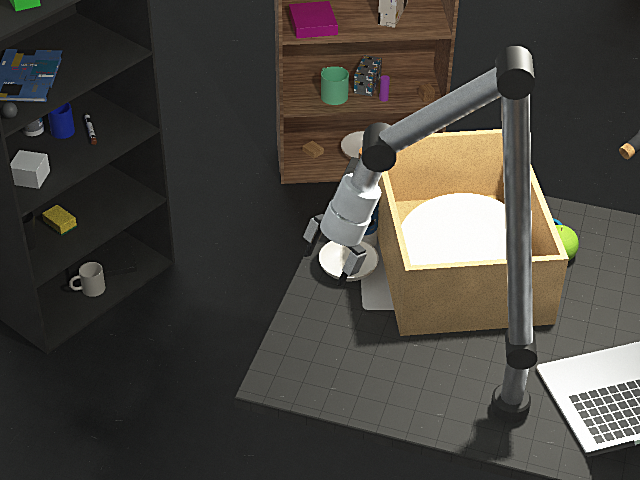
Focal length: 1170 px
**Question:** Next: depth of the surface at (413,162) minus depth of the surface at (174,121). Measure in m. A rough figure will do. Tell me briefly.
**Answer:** Something like -1.8 m.

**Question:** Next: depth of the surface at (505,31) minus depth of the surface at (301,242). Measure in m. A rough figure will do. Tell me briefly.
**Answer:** Something like 1.0 m.

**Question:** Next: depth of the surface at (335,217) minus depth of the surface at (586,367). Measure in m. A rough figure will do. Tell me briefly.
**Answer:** Something like -0.3 m.

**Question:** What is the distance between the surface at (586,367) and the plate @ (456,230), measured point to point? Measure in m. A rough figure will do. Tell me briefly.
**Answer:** roughly 0.4 m

